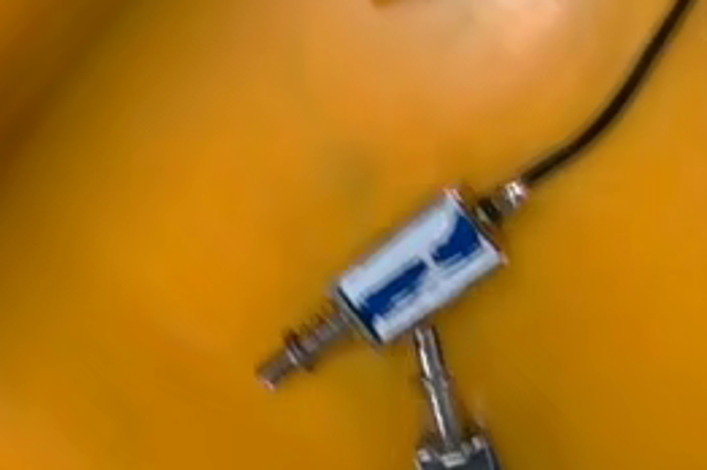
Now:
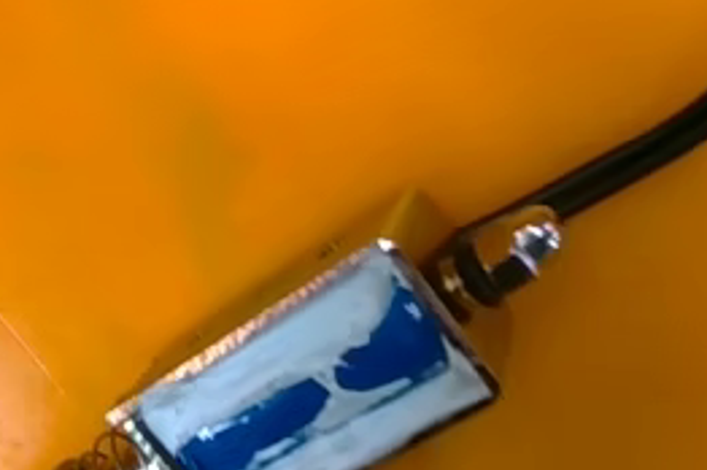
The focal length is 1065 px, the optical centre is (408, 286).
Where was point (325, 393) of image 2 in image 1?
[427, 268]
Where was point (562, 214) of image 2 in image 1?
[527, 184]
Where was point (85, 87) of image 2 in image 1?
[296, 144]
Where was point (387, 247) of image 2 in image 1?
[453, 197]
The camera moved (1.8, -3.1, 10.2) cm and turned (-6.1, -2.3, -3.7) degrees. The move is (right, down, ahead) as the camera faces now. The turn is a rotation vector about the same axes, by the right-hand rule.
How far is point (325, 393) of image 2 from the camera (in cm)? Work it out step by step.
In image 1: (427, 268)
Lens distortion: small
Without the rotation = (427, 268) rotated by (6.1, 2.3, 3.7) degrees = (475, 157)
Shift in y = 157 - 393 = -236 px
Pixels from centre = 157 - 286 = -129 px
Depth = (focal length × move down - pixels from centre × move ahead) / shift = (1065 × (-3.1) - (-129) × 10.2) / (-236) = (-3301.5 - (-1315.8)) / (-236) = -1985.7 / (-236) = 8.4 cm
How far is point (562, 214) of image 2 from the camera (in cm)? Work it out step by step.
In image 1: (527, 184)
Lens distortion: small
Without the rotation = (527, 184) rotated by (6.1, 2.3, 3.7) degrees = (583, 77)
Shift in y = 77 - 214 = -137 px
Pixels from centre = 77 - 286 = -209 px
Depth = (focal length × move down - pixels from centre × move ahead) / shift = (1065 × (-3.1) - (-209) × 10.2) / (-137) = (-3301.5 - (-2131.8)) / (-137) = -1169.7 / (-137) = 8.5 cm
